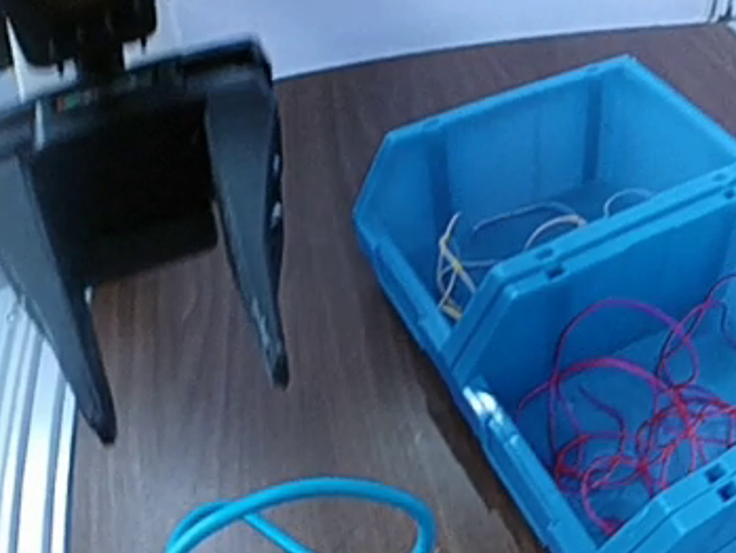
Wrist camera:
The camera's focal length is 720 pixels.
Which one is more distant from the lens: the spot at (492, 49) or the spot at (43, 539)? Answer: spot at (492, 49)
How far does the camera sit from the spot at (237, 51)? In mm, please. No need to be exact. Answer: 211
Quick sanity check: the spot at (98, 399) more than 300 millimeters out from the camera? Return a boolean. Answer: False
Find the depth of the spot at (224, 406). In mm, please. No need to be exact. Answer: 490
